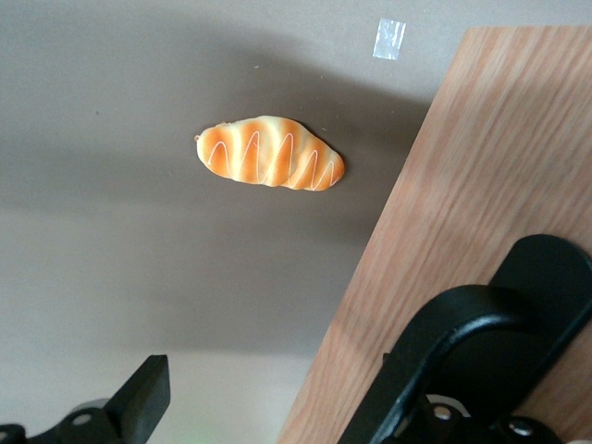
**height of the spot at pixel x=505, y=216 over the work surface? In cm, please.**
24.0

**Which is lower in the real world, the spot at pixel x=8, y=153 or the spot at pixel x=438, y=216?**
spot at pixel x=8, y=153

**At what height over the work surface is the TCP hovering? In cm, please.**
21.1

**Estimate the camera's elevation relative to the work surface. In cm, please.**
33.0

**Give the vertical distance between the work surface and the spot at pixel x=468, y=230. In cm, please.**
22.9

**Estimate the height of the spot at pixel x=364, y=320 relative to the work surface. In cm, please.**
20.1

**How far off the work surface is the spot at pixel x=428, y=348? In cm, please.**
26.5

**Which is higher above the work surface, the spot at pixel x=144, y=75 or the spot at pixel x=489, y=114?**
spot at pixel x=489, y=114

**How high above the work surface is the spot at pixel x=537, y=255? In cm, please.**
25.8

